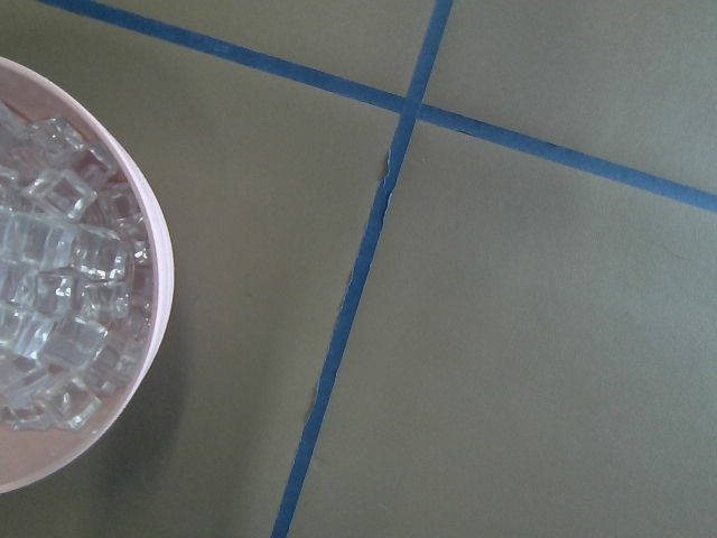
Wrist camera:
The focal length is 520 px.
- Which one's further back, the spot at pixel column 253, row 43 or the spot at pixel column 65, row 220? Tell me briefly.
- That's the spot at pixel column 253, row 43.
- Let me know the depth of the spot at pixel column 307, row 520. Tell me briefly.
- Around 330 mm.
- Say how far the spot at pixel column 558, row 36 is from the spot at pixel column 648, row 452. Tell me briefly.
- 266 mm
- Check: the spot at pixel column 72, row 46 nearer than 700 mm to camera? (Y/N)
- Y
